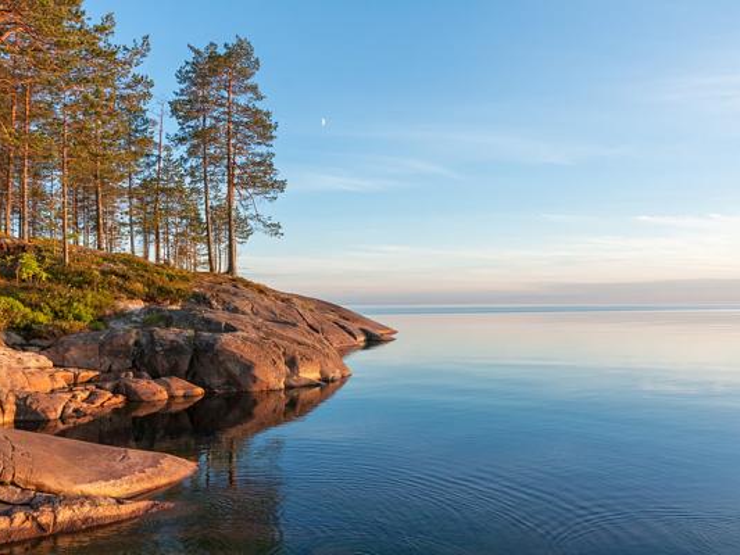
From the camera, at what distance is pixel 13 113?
111 feet

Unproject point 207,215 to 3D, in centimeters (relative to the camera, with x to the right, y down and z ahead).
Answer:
(-1209, -459, 4210)

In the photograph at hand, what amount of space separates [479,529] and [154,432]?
9613 millimetres

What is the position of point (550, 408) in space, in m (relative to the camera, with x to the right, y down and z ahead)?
(5.94, 4.32, 18.85)

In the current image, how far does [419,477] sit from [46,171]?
2179 inches

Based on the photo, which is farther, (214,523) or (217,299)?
(217,299)

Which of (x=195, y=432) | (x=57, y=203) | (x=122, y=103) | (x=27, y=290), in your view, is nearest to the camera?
(x=195, y=432)

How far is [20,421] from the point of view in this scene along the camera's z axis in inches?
604

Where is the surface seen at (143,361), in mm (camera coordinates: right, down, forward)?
(-8513, 3160, 21235)

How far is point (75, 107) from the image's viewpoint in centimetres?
3020

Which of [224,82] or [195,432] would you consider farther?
[224,82]

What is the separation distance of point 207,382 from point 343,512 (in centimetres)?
1335

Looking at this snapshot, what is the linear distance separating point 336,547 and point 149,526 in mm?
2945

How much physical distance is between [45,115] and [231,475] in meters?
30.8

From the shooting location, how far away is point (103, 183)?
50069mm

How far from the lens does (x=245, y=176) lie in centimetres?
4361

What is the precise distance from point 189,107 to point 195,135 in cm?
237

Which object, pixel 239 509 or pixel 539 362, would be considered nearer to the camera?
pixel 239 509

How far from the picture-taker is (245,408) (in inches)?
726

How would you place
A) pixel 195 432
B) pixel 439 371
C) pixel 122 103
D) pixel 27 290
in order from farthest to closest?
pixel 122 103
pixel 439 371
pixel 27 290
pixel 195 432

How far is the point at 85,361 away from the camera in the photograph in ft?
65.8

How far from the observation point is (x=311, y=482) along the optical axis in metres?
11.1

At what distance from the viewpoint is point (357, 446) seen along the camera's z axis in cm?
1387
